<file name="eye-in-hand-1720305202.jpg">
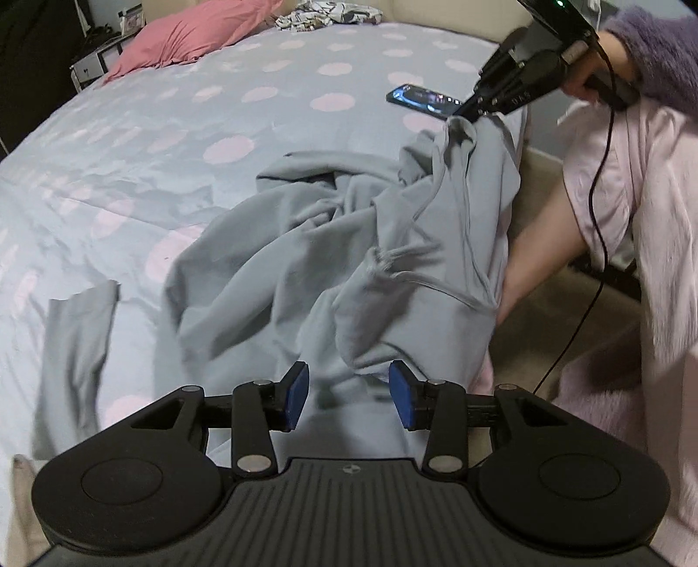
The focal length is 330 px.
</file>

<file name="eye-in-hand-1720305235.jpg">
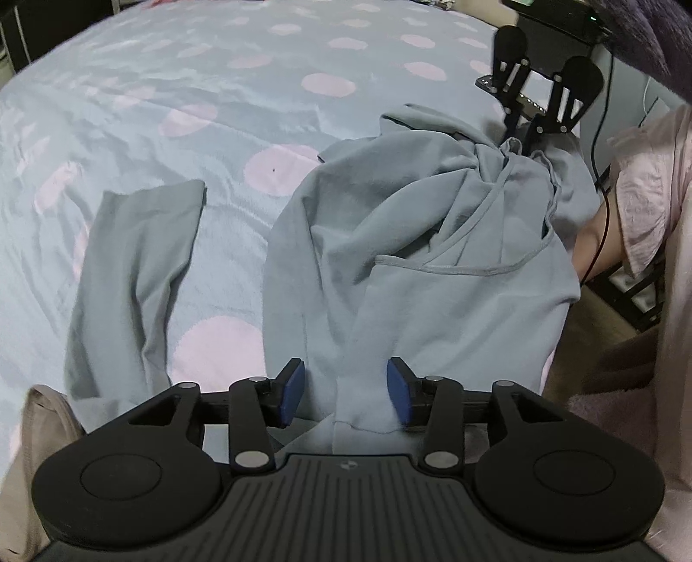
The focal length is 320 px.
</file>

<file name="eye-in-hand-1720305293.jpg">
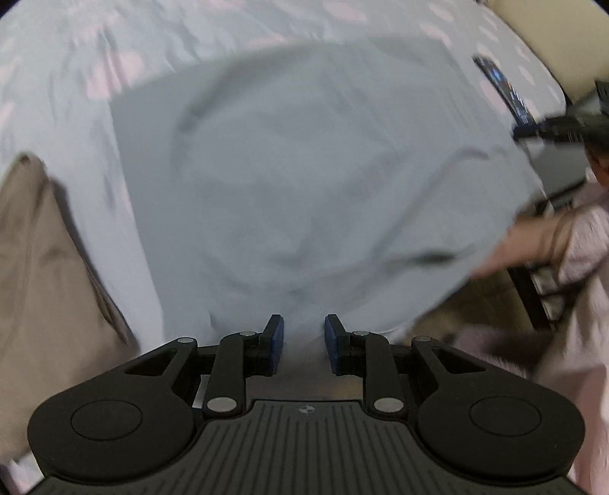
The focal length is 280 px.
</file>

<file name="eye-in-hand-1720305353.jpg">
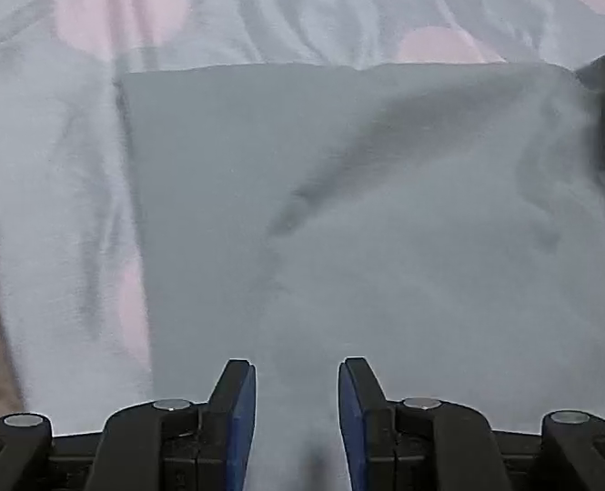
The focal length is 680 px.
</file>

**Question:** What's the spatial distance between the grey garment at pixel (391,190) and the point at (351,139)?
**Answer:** 29 mm

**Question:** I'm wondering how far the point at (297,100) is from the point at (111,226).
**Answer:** 101 mm

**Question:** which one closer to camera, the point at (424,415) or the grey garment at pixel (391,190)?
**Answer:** the point at (424,415)

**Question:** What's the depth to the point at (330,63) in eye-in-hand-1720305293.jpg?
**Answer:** 247 mm

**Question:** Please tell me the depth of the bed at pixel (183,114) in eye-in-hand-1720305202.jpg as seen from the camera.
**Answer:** 471 mm

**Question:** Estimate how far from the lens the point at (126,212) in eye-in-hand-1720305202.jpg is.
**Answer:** 322 mm

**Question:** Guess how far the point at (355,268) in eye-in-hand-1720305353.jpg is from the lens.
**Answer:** 271 mm

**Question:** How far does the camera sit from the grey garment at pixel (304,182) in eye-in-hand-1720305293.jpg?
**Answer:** 204 mm

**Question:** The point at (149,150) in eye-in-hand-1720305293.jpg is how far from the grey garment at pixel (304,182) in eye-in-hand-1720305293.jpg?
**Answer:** 124 mm

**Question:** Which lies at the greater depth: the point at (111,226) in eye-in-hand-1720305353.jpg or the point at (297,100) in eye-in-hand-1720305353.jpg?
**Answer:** the point at (297,100) in eye-in-hand-1720305353.jpg

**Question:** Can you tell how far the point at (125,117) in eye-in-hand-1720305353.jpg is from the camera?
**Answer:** 277 mm

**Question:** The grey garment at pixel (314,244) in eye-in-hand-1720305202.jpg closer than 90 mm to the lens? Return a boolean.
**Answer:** false

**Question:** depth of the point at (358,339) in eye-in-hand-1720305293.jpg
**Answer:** 108 mm

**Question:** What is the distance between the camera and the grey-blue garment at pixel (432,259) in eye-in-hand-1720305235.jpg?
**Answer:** 193 mm

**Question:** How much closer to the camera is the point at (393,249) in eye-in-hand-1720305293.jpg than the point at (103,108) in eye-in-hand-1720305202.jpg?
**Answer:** 418 mm

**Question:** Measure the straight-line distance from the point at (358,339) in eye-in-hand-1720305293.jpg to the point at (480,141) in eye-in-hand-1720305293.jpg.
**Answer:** 304 mm

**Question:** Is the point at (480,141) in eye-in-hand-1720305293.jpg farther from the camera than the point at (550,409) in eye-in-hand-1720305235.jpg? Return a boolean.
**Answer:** true

